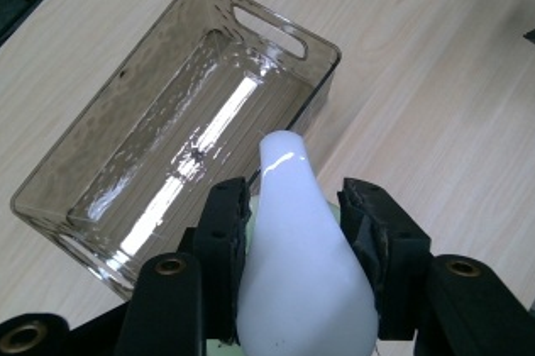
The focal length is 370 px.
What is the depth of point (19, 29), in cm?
41.9
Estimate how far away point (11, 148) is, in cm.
38.6
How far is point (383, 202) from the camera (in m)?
0.09
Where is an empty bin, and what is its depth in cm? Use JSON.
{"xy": [183, 148], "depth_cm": 37.2}
